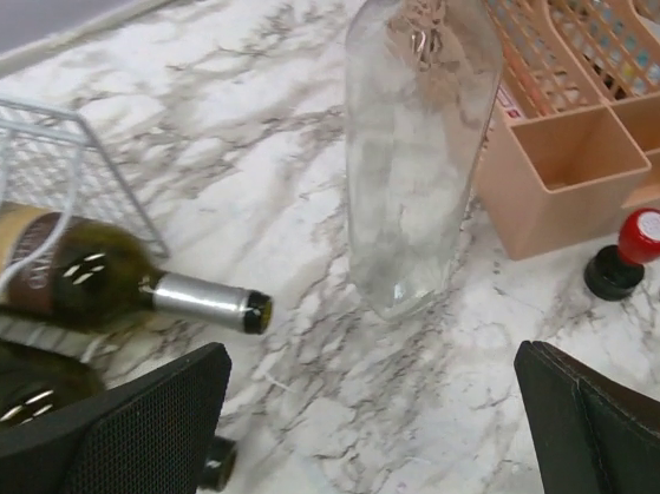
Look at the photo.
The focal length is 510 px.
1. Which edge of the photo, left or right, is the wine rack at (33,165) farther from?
right
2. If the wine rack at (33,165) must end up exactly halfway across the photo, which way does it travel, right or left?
right
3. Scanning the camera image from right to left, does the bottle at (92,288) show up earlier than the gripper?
no
